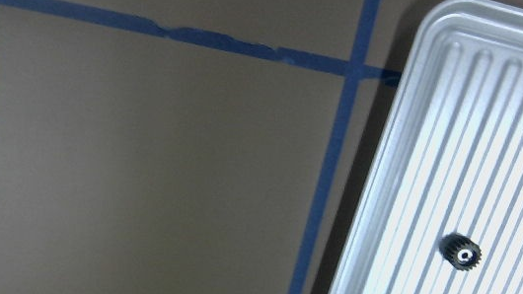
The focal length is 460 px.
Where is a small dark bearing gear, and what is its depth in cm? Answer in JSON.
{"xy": [458, 250], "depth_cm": 31.2}
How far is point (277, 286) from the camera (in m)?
0.337
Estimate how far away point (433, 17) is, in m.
0.279
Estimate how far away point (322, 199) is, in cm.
31.9
